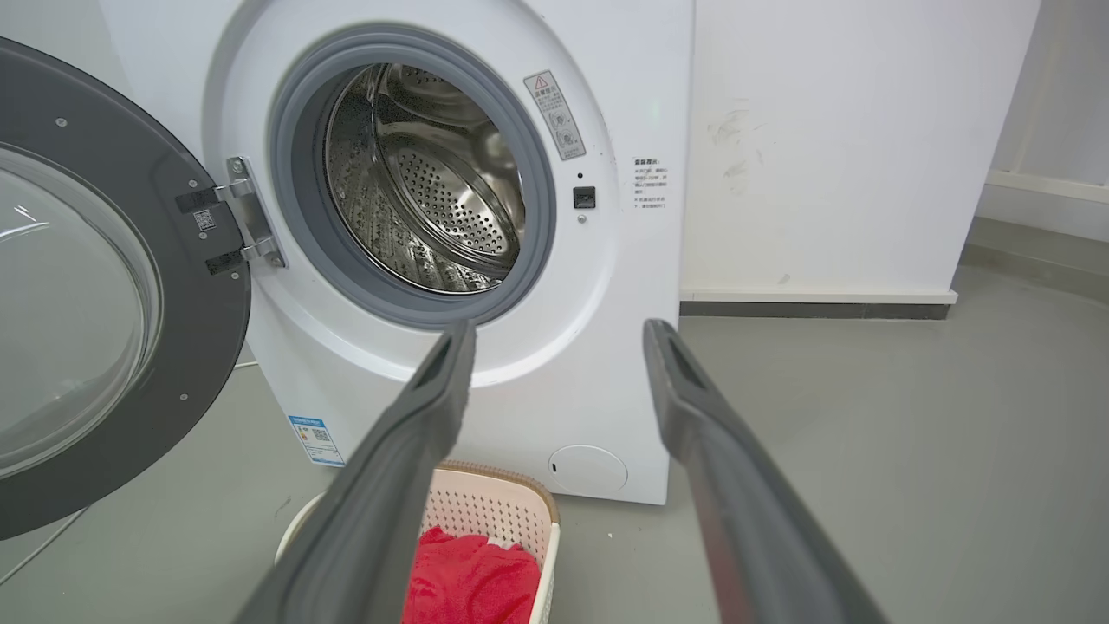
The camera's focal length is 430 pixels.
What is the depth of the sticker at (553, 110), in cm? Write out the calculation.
Physical span: about 8.2 cm
Edge pixels: (536, 74), (576, 156)
Apparent span = sqrt((576 - 536)^2 + (156 - 74)^2) = 91 px
Depth = focal length * physical span / apparent span = 430 * 8.2 / 91 = 38.7 cm
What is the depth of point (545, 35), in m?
0.37
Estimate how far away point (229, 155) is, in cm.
50.6
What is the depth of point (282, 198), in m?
0.52
